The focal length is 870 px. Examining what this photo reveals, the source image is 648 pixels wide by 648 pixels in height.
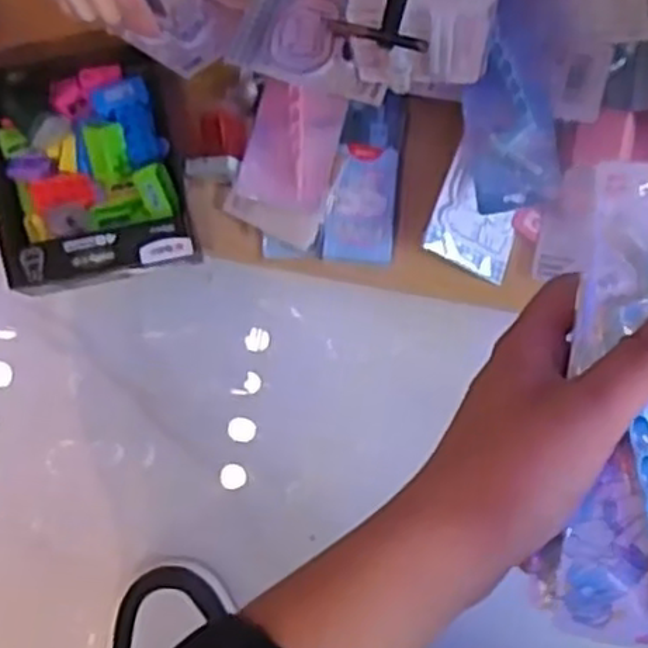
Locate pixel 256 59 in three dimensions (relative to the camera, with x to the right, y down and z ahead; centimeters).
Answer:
(-4.4, -19.1, 67.0)

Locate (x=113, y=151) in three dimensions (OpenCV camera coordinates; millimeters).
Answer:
(-145, -123, 679)

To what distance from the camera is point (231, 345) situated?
0.810 metres

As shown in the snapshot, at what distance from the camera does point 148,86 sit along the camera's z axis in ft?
2.249

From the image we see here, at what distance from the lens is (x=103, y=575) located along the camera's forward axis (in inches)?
30.36

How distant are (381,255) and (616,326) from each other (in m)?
0.368

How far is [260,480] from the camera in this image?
2.622 feet

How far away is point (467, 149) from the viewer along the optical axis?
2.104 feet

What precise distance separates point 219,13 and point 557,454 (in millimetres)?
502

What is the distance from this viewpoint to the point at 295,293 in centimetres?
82.1

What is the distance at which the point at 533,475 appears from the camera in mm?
291

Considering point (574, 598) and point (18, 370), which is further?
point (18, 370)

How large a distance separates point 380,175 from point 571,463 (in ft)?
1.357

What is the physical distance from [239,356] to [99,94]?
245mm

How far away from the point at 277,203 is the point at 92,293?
0.724 ft

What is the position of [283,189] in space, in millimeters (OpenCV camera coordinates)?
(-26, -97, 662)

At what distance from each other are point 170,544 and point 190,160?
1.074 feet

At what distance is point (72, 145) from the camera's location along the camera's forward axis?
2.263 feet

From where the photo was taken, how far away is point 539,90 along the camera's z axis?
2.056 ft
